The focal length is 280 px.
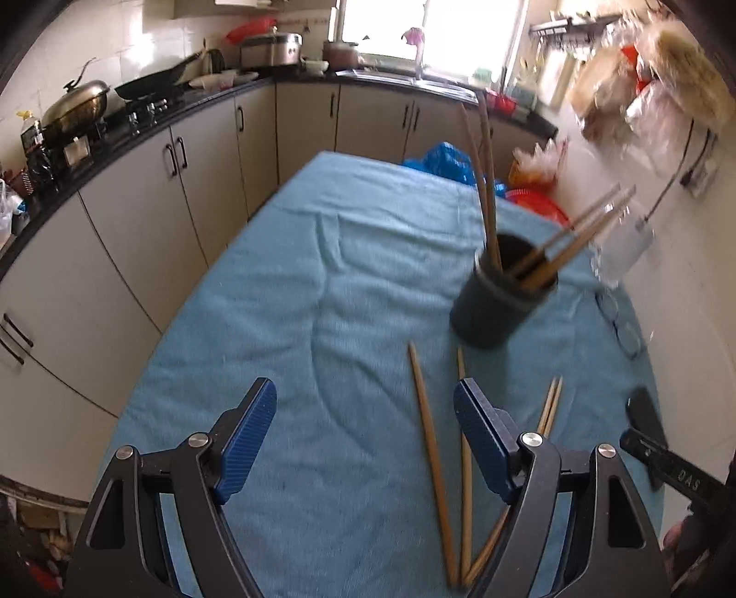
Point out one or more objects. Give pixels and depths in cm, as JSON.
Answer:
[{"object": "blue cloth", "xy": [322, 285], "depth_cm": 30.4}, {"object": "dark round holder", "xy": [497, 308], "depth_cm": 23.1}]

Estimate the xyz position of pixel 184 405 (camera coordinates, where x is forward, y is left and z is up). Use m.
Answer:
(0.200, 0.160, -0.087)

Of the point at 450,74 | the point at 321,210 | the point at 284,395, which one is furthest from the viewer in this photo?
the point at 450,74

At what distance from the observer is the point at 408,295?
1.025 feet

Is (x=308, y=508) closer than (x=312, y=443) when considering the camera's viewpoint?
Yes

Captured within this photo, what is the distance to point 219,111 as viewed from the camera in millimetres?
810

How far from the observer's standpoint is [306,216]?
14.77 inches

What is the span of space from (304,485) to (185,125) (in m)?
1.08

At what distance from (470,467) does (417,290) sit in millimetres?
197

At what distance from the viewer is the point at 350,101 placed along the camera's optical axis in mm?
1123

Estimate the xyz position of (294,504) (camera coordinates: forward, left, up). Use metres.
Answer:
(0.171, 0.054, -0.150)

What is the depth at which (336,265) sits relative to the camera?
32.5 centimetres

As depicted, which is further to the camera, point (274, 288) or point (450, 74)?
point (450, 74)

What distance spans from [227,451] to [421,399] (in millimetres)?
196

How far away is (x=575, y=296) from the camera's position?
361 millimetres

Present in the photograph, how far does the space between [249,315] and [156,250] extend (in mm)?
829

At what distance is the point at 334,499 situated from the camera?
17.9 centimetres

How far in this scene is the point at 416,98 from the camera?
1046 millimetres
